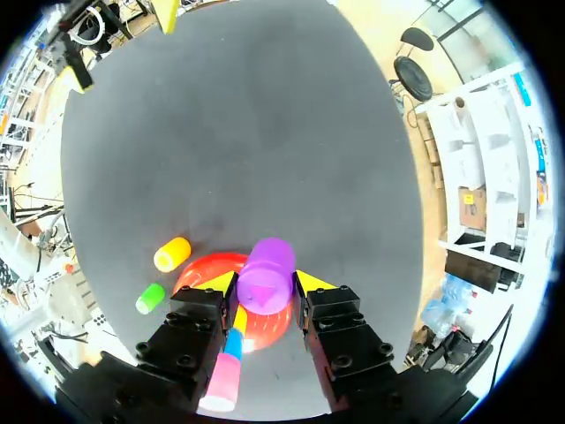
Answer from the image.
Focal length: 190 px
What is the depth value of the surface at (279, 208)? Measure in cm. 23.4 centimetres
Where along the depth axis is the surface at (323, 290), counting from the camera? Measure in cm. 8.0 centimetres
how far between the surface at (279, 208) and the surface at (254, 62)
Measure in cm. 21.9 centimetres
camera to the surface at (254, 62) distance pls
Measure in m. 0.216 metres
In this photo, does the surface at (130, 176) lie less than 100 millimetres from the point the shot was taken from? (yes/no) No
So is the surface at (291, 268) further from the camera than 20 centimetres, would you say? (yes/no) No
